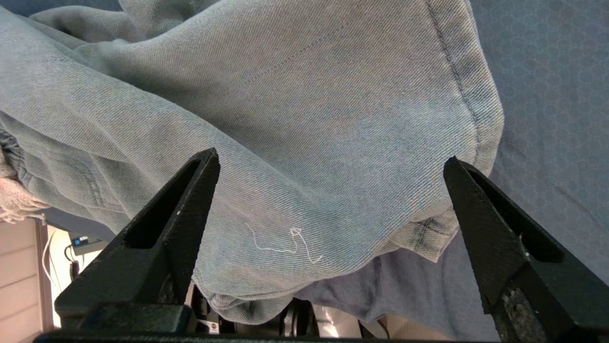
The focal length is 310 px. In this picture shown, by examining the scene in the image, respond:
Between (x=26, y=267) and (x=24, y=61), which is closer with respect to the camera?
(x=24, y=61)

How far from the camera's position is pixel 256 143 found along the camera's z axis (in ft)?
0.725

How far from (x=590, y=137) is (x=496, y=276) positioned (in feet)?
0.532

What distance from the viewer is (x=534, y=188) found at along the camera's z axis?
0.191 meters

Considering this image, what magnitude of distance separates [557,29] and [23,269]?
1.693 m

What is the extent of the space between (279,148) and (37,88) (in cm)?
16.7

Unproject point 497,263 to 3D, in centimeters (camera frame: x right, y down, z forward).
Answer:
(5.4, 2.6, 8.4)

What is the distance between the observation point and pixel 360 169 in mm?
191

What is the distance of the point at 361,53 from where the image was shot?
0.179 metres

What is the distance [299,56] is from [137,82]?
121 mm

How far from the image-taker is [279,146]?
0.711 ft

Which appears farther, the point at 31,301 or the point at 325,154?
the point at 31,301

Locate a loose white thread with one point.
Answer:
(296, 231)

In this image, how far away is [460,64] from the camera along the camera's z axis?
0.523 ft

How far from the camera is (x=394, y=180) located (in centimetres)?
17.7

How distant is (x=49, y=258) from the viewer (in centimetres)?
122.8

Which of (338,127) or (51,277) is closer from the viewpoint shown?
(338,127)

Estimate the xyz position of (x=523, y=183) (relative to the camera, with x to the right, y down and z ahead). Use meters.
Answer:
(0.140, 0.008, 0.193)
